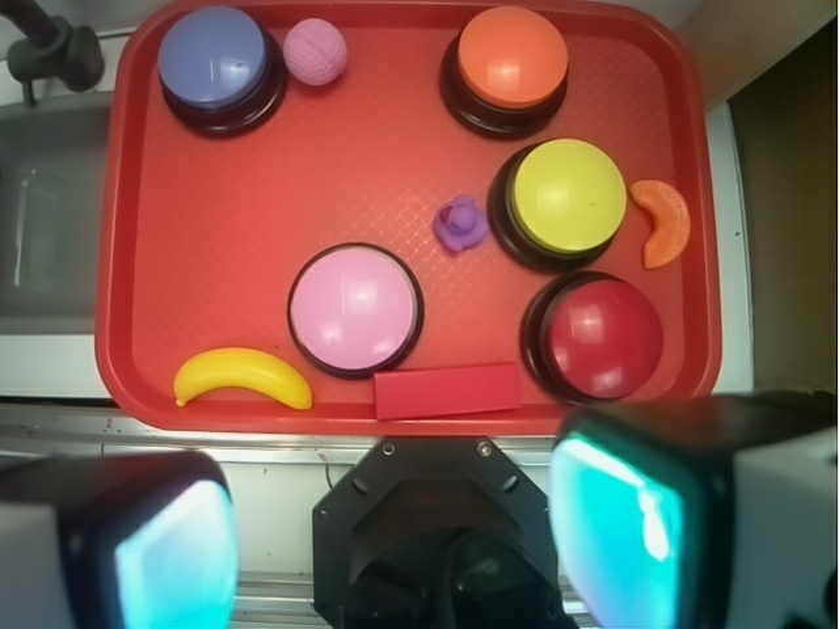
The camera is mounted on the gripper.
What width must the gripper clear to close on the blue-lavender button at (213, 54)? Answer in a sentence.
To fit around the blue-lavender button at (213, 54), the fingers should spread 8.2cm.
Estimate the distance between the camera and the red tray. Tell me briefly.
The depth of the red tray is 28.3cm.
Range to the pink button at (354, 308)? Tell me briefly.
The pink button at (354, 308) sits 24.9cm from the camera.
